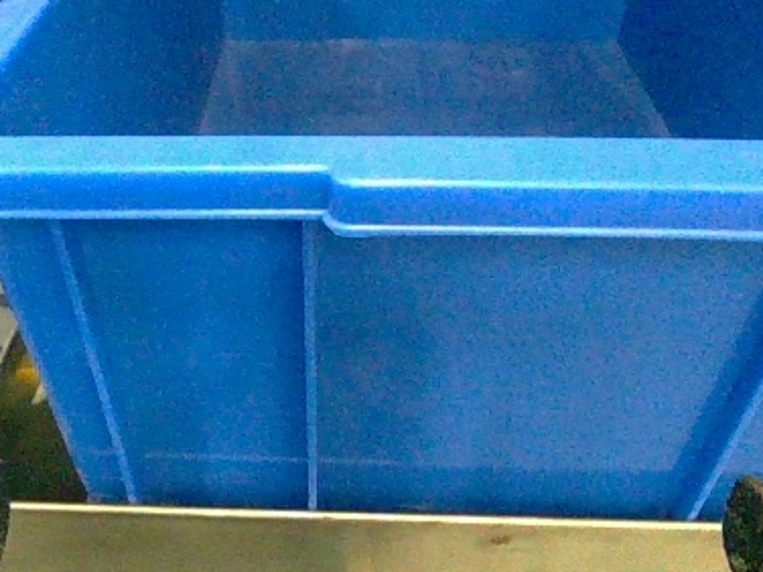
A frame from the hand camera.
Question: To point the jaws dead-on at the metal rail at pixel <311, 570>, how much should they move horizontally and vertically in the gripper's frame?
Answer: Go 0.5 cm left and 15.0 cm down.

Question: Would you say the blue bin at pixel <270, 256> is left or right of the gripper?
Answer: Pretty sure it's left.

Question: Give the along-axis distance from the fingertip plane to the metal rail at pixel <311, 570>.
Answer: About 12.3 cm.

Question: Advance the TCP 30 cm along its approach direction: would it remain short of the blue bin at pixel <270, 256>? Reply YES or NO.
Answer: NO.

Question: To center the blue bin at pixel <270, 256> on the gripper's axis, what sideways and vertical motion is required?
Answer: It's 1.6 cm left and 2.4 cm down.

